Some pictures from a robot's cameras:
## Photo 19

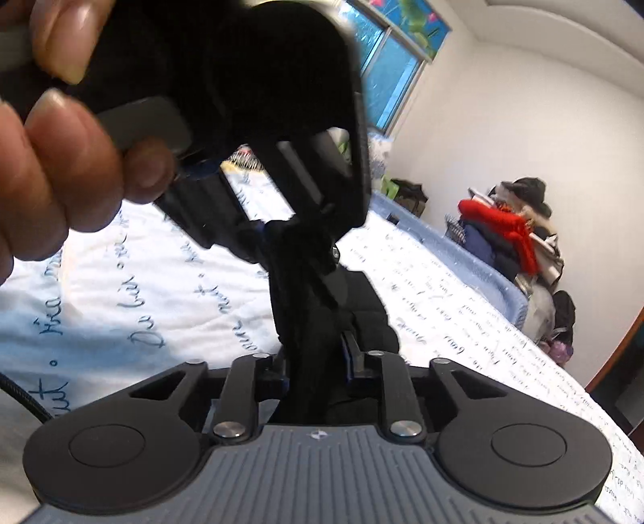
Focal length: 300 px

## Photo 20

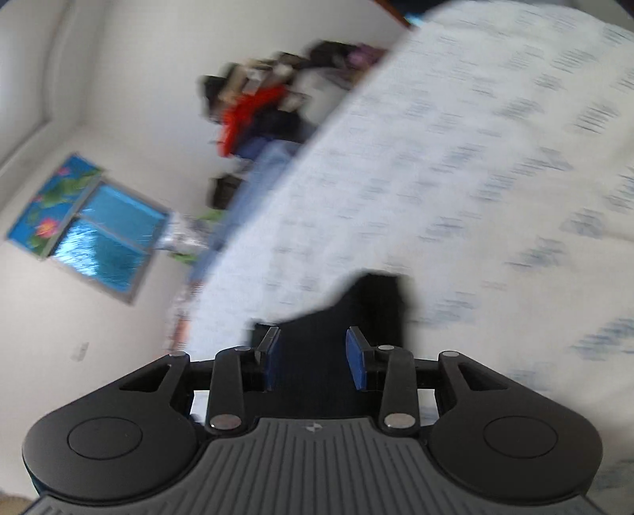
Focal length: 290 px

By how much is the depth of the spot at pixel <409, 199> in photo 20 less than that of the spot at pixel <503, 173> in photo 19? 76.3 inches
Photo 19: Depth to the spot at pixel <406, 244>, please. about 28.4 inches
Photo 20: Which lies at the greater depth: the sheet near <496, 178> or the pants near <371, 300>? the pants
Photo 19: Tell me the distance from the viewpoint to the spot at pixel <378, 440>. about 2.1 inches
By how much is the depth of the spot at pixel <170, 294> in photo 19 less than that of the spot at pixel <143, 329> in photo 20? 78.2 inches
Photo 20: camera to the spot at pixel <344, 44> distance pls about 67.9 inches
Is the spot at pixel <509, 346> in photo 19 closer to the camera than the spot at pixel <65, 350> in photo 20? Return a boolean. true
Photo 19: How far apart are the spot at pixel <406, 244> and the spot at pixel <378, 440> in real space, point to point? about 27.7 inches
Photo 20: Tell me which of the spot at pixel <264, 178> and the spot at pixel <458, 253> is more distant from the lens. the spot at pixel <264, 178>
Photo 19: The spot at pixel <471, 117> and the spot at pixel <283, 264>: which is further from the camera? the spot at pixel <471, 117>
